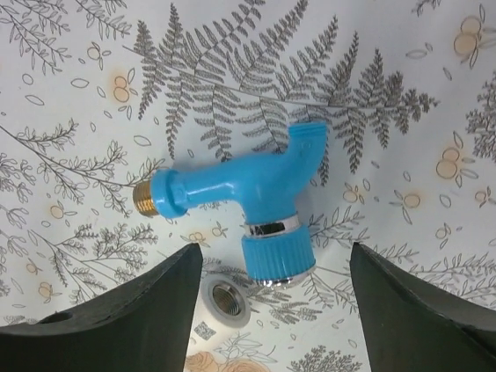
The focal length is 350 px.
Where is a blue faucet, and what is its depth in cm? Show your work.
Position in the image: (255, 198)
Edge pixels: (229, 161), (271, 284)
Size in pixels = √((271 − 229)² + (284 − 161)²) = 130 px
Physical size ≈ 6.7 cm
Depth = focal length × physical size / size in pixels = 350 × 6.7 / 130 = 18.0 cm
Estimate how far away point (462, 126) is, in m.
0.17
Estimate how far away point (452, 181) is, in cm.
18.4
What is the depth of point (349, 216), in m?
0.20
